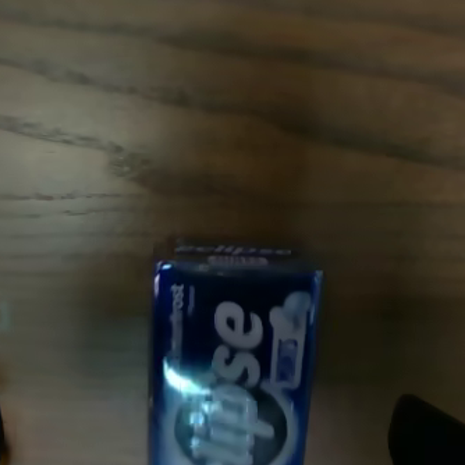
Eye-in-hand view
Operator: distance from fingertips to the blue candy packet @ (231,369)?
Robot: Looks like 9 millimetres.
